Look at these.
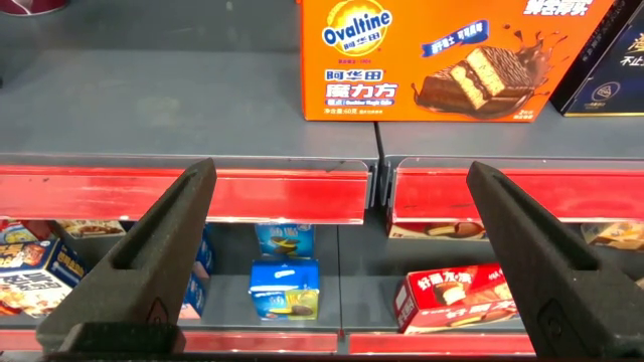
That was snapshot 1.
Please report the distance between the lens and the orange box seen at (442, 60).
That's 8.5 in.
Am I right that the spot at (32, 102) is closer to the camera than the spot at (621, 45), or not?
No.
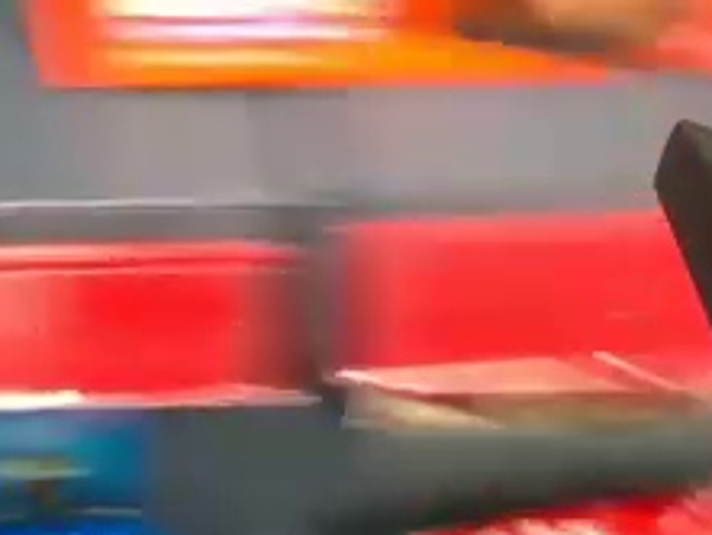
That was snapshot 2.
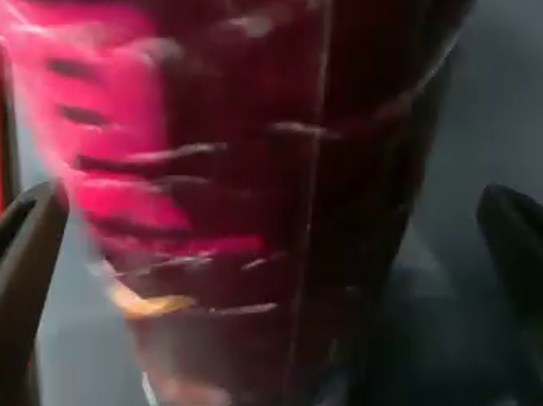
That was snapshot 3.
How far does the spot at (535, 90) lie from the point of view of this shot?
Somewhere near 10.8 in.
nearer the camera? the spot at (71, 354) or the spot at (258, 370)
the spot at (258, 370)
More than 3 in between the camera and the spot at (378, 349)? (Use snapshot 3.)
Yes.
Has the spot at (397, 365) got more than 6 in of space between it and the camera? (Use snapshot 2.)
Yes.
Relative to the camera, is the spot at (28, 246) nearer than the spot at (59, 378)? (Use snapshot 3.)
Yes.
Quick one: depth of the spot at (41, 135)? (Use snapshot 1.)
Estimated at 9.6 in.
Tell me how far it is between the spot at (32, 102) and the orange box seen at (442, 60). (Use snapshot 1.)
Just about 12.5 in.
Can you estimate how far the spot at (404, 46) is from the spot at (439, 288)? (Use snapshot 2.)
Roughly 2.4 in in a straight line.
